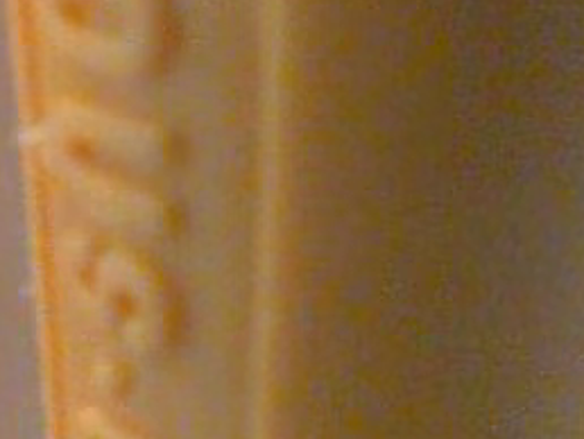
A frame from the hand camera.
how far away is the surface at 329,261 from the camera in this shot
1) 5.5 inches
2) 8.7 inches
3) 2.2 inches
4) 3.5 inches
3)
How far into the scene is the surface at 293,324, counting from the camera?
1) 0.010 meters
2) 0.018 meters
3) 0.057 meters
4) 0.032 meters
3)
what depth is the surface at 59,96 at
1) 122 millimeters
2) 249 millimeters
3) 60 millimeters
3)
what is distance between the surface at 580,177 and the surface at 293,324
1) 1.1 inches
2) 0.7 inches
2)
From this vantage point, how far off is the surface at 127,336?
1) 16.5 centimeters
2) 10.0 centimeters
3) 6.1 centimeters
3)
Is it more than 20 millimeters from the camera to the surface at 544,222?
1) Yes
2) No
1)
